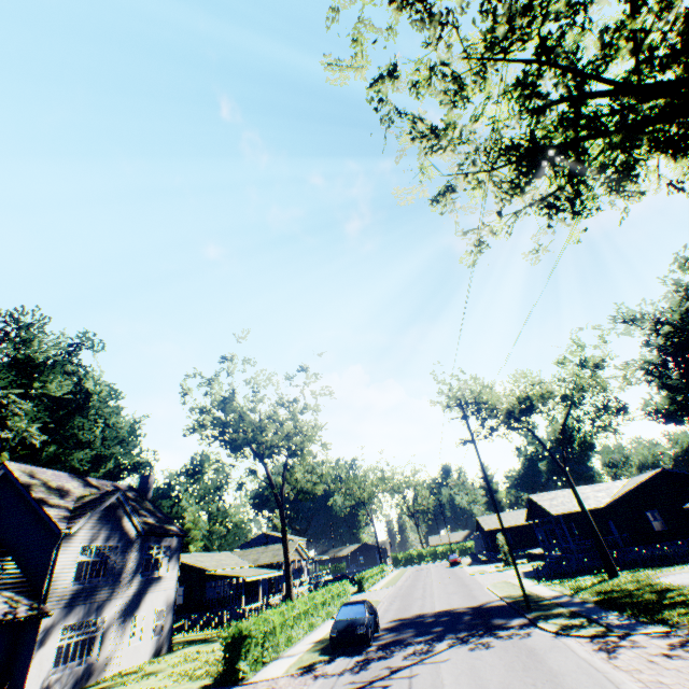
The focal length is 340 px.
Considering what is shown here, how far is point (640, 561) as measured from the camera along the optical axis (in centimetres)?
2570

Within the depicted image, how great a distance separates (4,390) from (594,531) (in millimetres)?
58039

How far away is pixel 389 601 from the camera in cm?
2991

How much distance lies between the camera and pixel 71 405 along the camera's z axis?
165 feet

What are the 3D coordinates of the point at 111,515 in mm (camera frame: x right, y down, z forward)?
(-14314, 10479, 21156)

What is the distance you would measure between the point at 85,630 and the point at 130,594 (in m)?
2.94

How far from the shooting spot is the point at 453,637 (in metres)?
15.5

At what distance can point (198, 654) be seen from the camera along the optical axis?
20812 millimetres

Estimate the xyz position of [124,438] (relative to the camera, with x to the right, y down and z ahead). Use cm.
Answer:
(-3661, 1566, 5728)

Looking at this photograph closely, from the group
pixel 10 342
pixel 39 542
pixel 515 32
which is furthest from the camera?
pixel 10 342

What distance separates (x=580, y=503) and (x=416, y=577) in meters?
30.9

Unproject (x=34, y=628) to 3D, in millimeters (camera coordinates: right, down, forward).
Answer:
(-14529, 13317, 16172)

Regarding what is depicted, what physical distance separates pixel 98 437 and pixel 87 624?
38.1 m

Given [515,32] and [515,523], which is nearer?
[515,32]

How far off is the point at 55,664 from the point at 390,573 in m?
59.9

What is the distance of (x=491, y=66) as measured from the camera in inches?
367

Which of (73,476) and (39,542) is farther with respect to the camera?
(73,476)

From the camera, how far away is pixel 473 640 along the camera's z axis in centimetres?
1466

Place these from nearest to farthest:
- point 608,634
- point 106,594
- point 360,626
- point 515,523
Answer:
point 608,634 → point 360,626 → point 106,594 → point 515,523

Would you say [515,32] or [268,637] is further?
[268,637]

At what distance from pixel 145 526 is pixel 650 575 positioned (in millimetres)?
33975

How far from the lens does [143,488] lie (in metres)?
29.5

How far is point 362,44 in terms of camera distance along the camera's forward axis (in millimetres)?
10000
